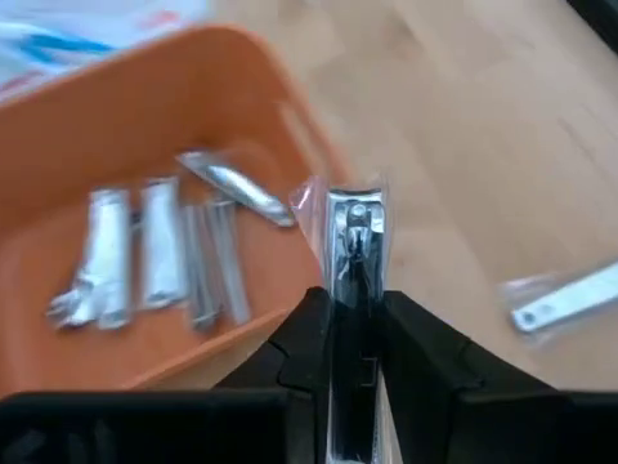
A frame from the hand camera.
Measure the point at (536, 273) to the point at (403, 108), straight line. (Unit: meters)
Somewhere around 0.135 m.

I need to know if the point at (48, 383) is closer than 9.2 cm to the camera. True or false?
False

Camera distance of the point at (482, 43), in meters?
About 0.304 m.

